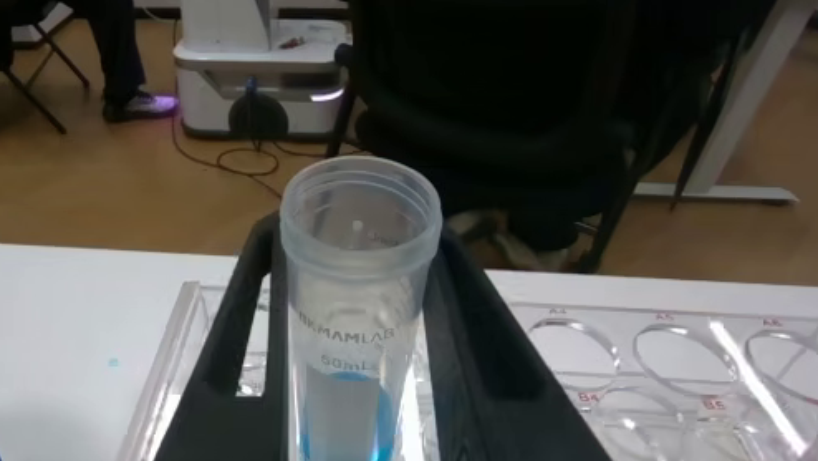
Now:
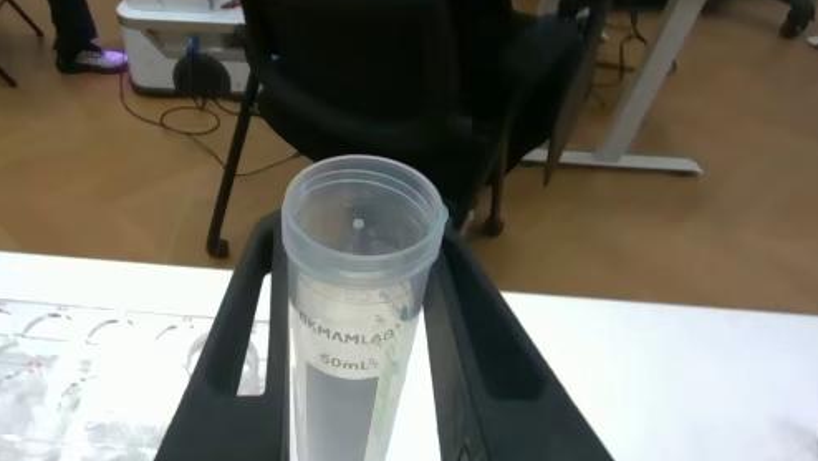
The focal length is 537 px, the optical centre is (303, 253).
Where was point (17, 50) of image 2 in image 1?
[60, 102]
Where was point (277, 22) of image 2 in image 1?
[393, 28]
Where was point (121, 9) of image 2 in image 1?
[178, 51]
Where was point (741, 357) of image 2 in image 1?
out of view
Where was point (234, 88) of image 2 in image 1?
[291, 129]
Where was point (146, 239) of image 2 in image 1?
hidden
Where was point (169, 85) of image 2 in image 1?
[224, 127]
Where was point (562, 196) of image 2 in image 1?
[653, 229]
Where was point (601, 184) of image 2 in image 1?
[692, 217]
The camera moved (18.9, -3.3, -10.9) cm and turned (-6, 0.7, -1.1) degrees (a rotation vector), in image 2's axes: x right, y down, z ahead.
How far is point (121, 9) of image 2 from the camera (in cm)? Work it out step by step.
Same point in image 1: (178, 51)
Lens distortion: small
Corrected for the turn = (178, 51) rotated by (6, -0.7, 1.1) degrees = (170, -19)
Shift in x = 170 − 121 = 49 px
Pixels from centre = 170 − 303 = -133 px
Depth = (focal length × move right − pixels from centre × move ahead) ÷ shift = (537 × 18.9 − (-133) × (-10.9)) ÷ 49 = (10149.3 − 1449.7) ÷ 49 = 8699.6 ÷ 49 = 177.5 cm
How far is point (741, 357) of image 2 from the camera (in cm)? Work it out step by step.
Same point in image 1: out of view, so can't triangulate
Depth ≈ 36.5 cm
